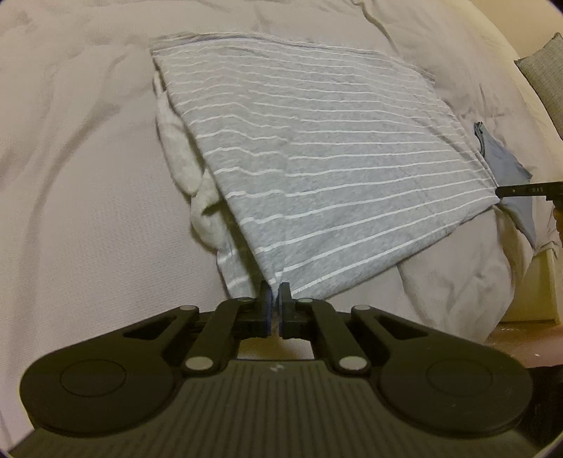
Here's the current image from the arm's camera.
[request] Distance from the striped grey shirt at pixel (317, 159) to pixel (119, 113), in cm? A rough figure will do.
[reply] ~19 centimeters
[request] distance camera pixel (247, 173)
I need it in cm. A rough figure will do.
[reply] ~20 centimeters
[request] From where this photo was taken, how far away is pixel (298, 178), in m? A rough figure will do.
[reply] ~0.22 meters
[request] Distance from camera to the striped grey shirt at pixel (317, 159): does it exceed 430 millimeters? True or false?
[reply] False
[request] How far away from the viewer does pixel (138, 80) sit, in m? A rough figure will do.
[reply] ~0.21 meters
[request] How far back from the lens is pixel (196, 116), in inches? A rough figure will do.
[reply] ~8 inches
